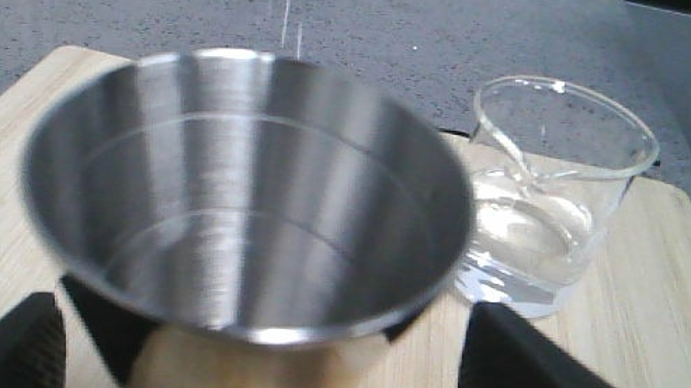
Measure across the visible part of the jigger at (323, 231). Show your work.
Actual span ~ 4.4 cm
Opposite edges: (90, 330), (462, 173)
Apparent span = sqrt((462 - 90)**2 + (330 - 173)**2) = 404 px
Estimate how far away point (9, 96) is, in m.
0.28
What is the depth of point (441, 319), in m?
0.22
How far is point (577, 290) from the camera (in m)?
0.23
